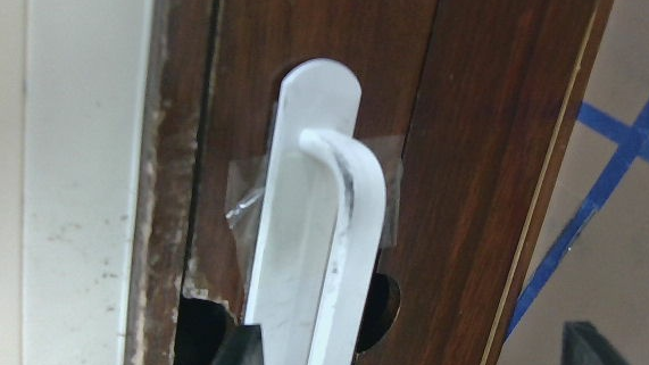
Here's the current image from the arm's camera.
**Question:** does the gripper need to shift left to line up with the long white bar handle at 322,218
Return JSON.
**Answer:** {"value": true}

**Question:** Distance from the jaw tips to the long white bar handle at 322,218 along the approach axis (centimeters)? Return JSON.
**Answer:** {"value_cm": 2.3}

